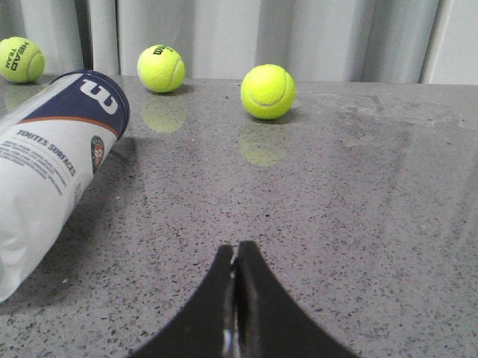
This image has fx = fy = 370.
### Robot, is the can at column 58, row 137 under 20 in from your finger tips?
yes

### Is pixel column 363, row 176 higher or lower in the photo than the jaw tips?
higher

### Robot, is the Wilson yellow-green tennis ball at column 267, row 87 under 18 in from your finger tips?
yes

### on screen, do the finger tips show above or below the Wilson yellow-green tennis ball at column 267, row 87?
below

